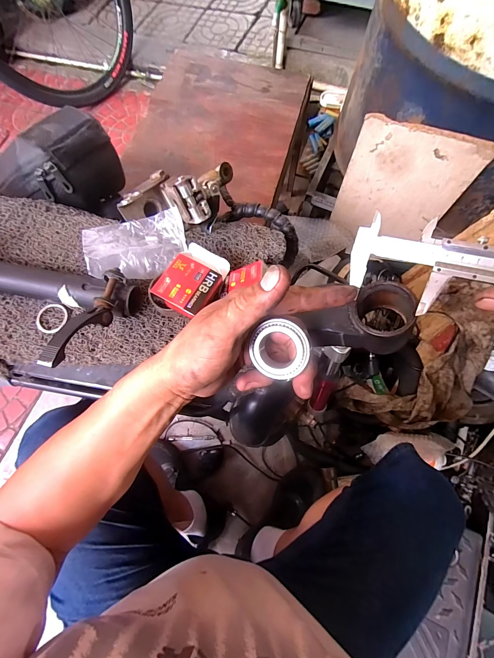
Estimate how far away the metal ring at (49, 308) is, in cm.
34.3
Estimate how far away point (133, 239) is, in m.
0.330
